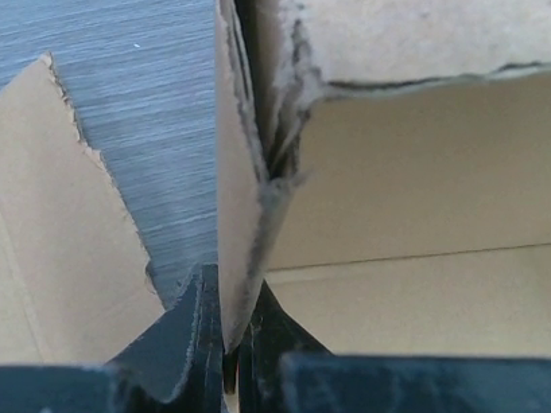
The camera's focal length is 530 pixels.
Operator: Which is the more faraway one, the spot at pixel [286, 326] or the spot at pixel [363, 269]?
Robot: the spot at pixel [363, 269]
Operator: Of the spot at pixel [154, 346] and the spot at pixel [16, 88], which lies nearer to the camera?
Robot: the spot at pixel [154, 346]
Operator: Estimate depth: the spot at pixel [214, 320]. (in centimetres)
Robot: around 10.4cm
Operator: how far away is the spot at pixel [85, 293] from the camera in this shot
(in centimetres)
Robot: around 22.4cm
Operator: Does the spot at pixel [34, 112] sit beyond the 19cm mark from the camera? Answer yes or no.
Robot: yes
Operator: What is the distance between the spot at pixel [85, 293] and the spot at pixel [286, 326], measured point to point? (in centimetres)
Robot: around 15.0cm
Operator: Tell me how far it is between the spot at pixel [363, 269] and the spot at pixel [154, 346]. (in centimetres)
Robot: around 16.0cm
